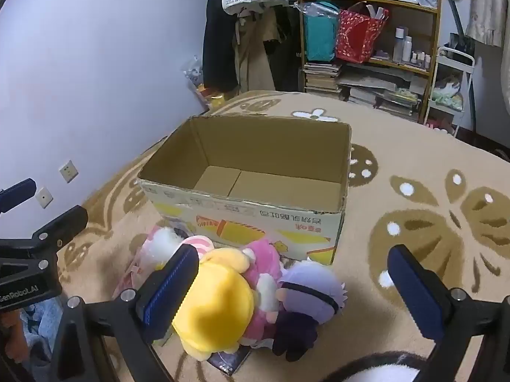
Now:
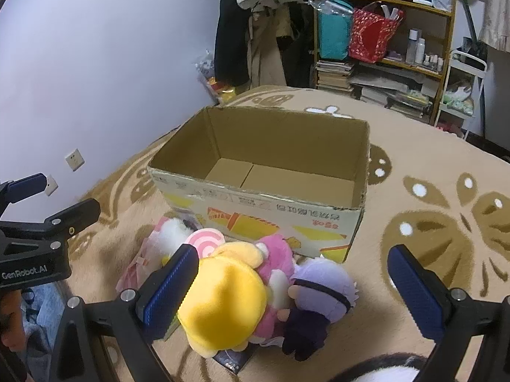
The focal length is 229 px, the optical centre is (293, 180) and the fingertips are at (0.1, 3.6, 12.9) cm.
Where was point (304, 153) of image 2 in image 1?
[289, 158]
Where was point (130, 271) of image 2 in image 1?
[125, 280]
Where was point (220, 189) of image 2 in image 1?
[206, 198]
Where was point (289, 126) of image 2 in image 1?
[274, 132]
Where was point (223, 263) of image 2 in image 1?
[211, 268]
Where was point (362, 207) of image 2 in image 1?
[343, 210]
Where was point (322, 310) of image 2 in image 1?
[309, 312]
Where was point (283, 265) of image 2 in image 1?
[271, 269]
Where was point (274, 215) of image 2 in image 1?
[259, 221]
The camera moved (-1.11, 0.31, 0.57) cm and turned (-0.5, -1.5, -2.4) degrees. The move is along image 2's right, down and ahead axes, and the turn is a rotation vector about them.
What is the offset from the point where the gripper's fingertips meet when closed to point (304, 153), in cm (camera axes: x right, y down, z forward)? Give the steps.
Match in image 1: (289, 158)
Lens distortion: small
With the camera's turn undone = (289, 158) rotated by (0.5, 1.5, 2.4) degrees = (296, 156)
Shift in x = 296 - 304 = -8 px, too small to triangulate
Depth by eye: about 34.1 cm
Right of the camera = (x - centre x) * depth / focal length = (304 - 293) * 34.1 / 229 = 1.6 cm
Down from the camera = (y - centre y) * depth / focal length = (153 - 180) * 34.1 / 229 = -4.0 cm
Offset = (right, down, depth) - fingertips = (1.6, -4.0, 34.1) - (0.1, 3.6, 12.9) = (1.5, -7.6, 21.2) cm
Between the fingers? no
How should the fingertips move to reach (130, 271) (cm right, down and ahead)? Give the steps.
Match in image 1: (125, 280)
Lens distortion: too large to triangulate
Depth by eye: about 22.3 cm
Right of the camera: about -21.2 cm
Down from the camera: about 11.8 cm
Offset = (right, down, depth) - fingertips = (-21.2, 11.8, 22.3) - (0.1, 3.6, 12.9) = (-21.3, 8.2, 9.4) cm
Between the fingers? no
